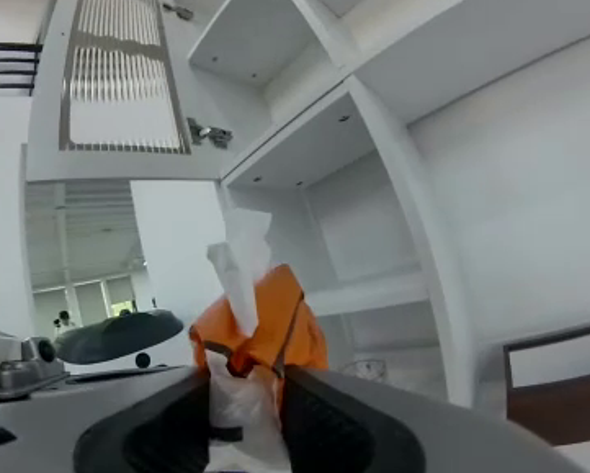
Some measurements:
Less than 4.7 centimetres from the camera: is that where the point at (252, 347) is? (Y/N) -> N.
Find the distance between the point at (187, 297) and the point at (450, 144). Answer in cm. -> 114.5
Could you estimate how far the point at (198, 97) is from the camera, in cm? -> 45.2
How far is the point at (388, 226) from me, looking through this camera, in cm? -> 49.5
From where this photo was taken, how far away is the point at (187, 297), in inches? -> 43.0
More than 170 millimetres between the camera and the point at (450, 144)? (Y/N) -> Y.
